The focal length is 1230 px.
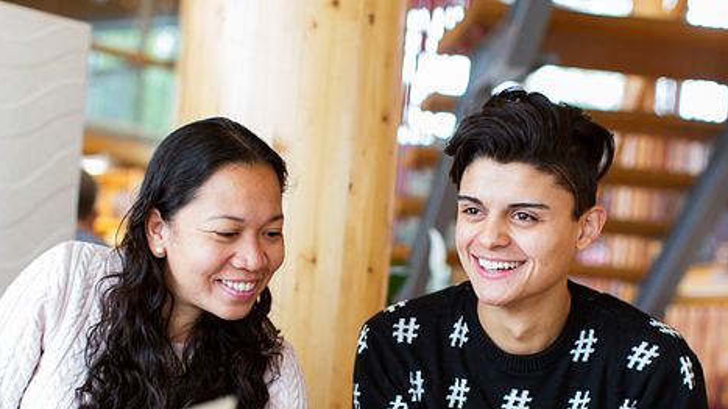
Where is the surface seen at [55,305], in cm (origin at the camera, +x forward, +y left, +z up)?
(200, 51, -17)

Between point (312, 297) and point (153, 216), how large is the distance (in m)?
0.73

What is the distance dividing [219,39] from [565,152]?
38.4 inches

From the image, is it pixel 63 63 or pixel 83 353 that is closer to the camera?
pixel 83 353

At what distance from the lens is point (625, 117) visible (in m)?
4.69

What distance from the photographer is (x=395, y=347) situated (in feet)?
7.13

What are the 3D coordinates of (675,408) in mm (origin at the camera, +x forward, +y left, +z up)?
(2093, -524, -342)

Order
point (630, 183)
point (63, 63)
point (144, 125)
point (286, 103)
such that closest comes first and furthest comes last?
point (286, 103) → point (63, 63) → point (630, 183) → point (144, 125)

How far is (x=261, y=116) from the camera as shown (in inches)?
108

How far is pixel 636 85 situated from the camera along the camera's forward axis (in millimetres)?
7387

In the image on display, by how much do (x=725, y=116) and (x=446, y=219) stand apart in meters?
1.08

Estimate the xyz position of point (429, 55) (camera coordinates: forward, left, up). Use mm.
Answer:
(5349, -281, 641)

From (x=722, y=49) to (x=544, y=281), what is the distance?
7.95 ft

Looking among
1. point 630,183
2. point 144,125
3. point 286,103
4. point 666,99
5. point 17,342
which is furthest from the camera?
point 144,125

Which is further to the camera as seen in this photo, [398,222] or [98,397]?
[398,222]

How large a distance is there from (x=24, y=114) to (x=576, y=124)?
68.0 inches

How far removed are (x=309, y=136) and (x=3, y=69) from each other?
3.40 feet

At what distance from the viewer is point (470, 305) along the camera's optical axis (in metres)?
2.21

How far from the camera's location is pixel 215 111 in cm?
280

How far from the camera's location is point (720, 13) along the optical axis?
758 centimetres

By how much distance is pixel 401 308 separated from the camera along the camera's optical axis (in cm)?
222

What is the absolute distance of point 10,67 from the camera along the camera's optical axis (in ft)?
10.8

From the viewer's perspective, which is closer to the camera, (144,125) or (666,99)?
(666,99)
